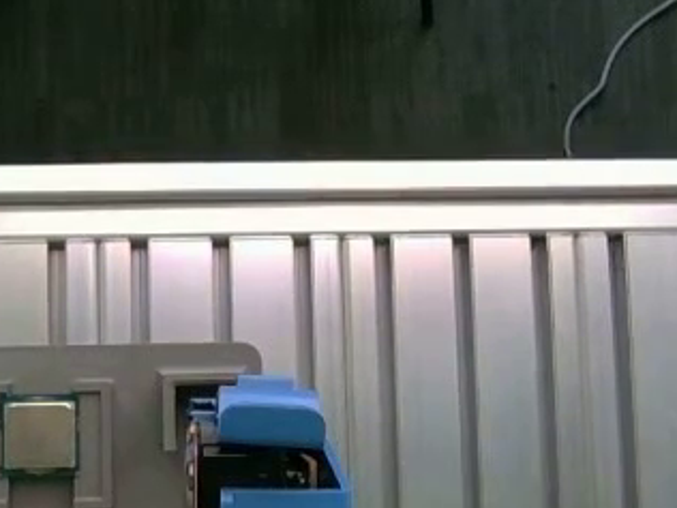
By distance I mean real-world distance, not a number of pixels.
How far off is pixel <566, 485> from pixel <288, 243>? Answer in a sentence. My estimate is 18.0 centimeters.
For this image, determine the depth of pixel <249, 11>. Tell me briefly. Around 129.3 centimeters.
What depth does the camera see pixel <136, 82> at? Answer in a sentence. That's 124.0 centimeters.
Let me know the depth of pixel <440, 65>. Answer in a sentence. I'd estimate 134.4 centimeters.
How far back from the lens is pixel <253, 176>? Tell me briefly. Somewhere near 41.8 centimeters.
